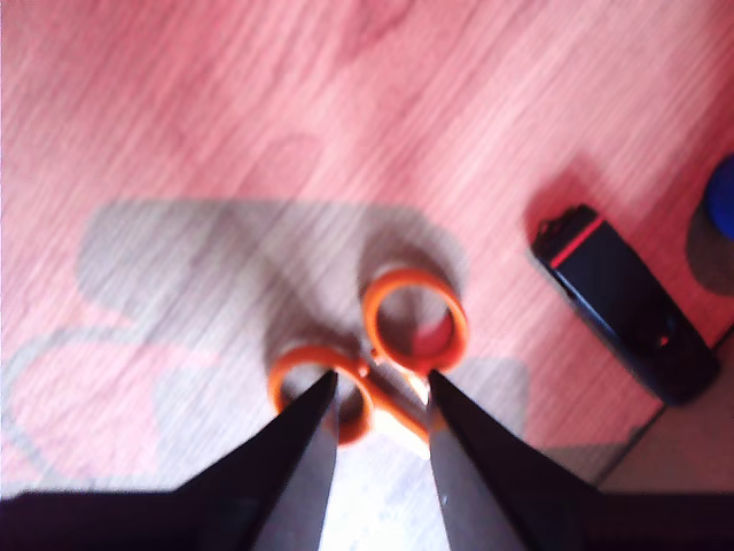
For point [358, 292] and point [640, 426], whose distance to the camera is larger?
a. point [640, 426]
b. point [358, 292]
a.
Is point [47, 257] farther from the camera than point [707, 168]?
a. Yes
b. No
b.
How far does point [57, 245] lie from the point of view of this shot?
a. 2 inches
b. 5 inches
b.
